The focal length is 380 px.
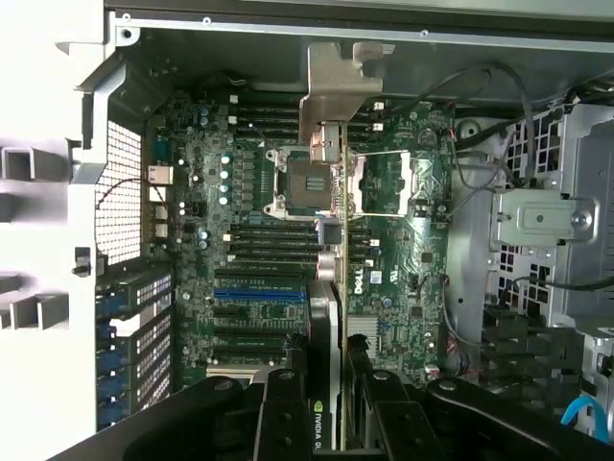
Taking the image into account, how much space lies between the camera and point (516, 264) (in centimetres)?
38.1

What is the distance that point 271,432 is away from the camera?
0.256ft

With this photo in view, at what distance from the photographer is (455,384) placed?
102 mm

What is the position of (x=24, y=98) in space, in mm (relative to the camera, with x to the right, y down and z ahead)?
(-298, -145, 395)

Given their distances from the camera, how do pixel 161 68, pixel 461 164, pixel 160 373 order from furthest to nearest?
1. pixel 461 164
2. pixel 160 373
3. pixel 161 68

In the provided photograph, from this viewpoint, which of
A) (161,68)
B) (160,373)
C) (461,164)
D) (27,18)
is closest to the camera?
(27,18)

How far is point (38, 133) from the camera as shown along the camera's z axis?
0.397m

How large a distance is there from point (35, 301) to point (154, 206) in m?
0.166

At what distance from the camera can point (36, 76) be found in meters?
0.394

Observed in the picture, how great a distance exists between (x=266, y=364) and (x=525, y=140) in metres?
0.350

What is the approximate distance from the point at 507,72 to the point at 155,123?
0.310 meters

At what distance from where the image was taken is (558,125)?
1.068 feet

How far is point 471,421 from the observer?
9.1 centimetres

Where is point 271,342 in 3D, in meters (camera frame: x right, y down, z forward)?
(-0.037, 0.113, 0.399)

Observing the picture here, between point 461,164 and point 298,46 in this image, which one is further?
point 461,164

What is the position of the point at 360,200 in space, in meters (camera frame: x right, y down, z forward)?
(0.054, -0.035, 0.379)

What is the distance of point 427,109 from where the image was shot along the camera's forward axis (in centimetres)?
39.0

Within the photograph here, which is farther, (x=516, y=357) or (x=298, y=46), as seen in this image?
(x=516, y=357)

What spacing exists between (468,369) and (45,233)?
0.481 metres

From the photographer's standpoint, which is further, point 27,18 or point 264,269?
point 264,269

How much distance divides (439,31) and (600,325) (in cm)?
27.9

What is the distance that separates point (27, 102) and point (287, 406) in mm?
459

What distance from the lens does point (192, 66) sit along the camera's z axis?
0.324 meters
